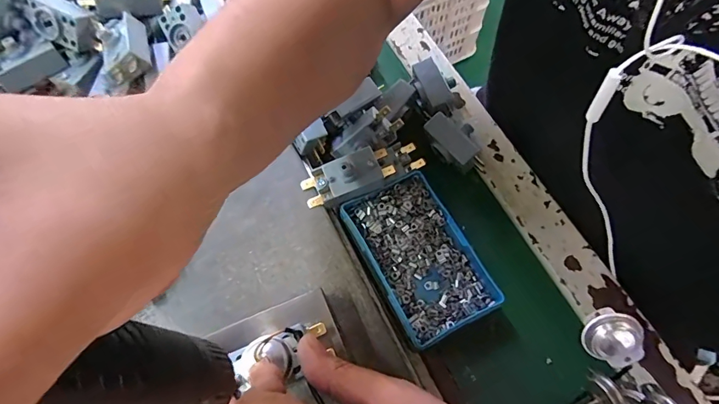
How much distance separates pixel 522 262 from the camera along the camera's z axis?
0.329 metres

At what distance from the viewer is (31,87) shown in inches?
12.80

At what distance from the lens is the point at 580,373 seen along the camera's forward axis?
282 millimetres

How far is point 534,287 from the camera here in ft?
1.043

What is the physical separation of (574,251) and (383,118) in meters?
0.175

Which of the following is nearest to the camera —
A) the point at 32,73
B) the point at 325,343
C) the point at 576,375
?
the point at 325,343

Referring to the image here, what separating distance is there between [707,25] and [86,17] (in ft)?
1.277

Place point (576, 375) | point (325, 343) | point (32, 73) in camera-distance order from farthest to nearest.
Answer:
point (32, 73) > point (576, 375) > point (325, 343)

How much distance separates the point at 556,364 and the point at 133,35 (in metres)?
0.384

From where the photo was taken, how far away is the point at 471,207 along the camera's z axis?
35.1 centimetres

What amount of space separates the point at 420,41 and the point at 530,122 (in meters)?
0.132

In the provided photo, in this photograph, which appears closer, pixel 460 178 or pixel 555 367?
pixel 555 367

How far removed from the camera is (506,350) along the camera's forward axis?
0.976 feet

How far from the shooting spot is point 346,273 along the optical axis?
290 mm

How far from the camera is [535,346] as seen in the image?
0.298m

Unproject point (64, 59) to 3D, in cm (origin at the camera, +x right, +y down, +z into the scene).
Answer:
(-22.9, -11.1, 32.9)

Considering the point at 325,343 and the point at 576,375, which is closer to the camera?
the point at 325,343

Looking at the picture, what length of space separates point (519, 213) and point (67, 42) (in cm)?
36.9

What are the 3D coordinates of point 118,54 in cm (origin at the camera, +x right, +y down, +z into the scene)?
(-17.5, -10.7, 30.7)

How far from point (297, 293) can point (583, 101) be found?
0.262 m

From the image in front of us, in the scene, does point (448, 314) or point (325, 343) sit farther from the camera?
point (448, 314)

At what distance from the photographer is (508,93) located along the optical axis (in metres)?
0.345

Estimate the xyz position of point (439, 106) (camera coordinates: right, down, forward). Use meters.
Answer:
(0.065, -0.078, 0.346)
